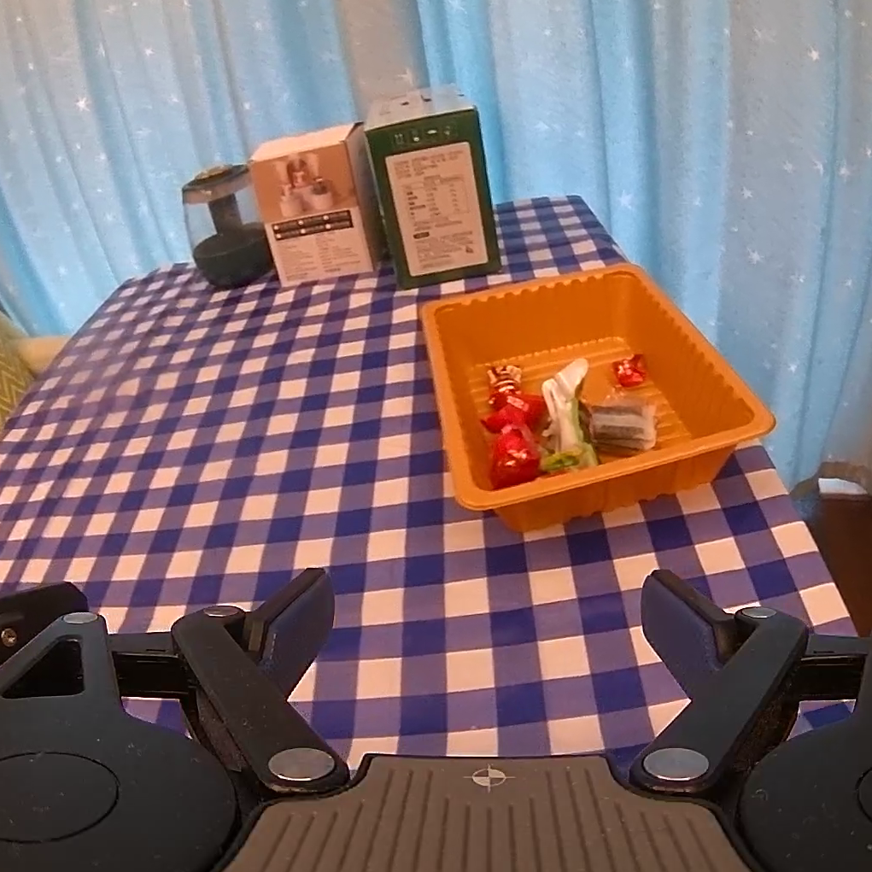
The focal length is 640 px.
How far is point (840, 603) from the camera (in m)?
0.345
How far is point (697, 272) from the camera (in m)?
1.023
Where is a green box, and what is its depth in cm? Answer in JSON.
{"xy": [425, 142], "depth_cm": 64.0}
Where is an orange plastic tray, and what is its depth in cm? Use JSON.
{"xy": [605, 315], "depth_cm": 59.7}
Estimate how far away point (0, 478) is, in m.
0.564
